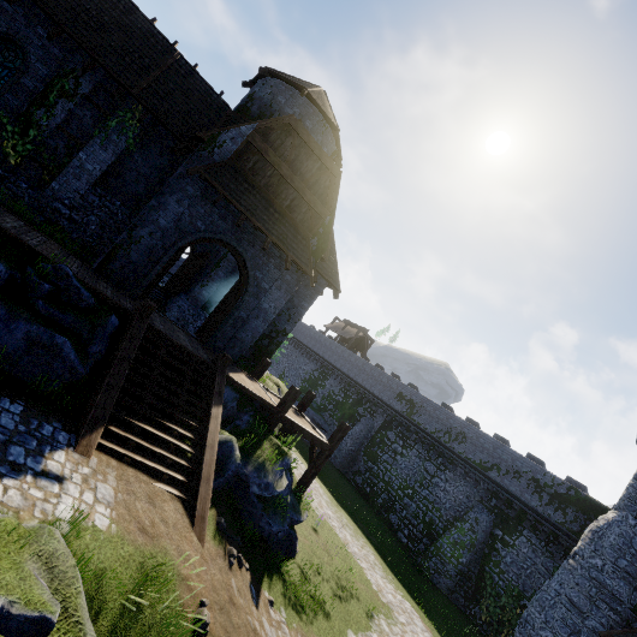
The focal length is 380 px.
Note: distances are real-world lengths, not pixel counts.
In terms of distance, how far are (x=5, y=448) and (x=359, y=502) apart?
95.6ft

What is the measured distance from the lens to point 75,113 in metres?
13.3

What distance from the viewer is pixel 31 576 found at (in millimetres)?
4262

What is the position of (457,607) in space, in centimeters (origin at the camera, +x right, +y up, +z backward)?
(844, -1766, -2544)

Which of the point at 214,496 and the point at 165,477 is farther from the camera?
the point at 214,496

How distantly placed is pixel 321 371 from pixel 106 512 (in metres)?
42.7

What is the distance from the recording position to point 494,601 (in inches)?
995

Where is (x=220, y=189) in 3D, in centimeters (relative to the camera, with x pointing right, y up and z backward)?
(-341, 449, -1285)

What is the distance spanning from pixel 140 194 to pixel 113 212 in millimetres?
1275

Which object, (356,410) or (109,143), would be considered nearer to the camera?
(109,143)

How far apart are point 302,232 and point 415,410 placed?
25.5 m

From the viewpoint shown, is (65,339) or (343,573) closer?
(65,339)

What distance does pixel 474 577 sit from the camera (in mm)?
26575

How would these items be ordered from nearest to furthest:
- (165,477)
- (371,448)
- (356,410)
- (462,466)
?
(165,477), (462,466), (371,448), (356,410)

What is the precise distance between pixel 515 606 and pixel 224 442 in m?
23.6

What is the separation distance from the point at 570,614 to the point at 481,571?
24.0 feet

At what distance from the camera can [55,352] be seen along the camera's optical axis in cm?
826

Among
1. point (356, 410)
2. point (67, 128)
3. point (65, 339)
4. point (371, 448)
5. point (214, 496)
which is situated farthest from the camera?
point (356, 410)

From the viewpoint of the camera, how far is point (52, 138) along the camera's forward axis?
13190mm

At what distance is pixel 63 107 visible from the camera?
1295cm

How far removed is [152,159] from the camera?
14.9 meters

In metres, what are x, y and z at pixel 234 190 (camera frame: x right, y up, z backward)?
(-3.03, 4.63, -13.39)

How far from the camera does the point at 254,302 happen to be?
15.4 metres
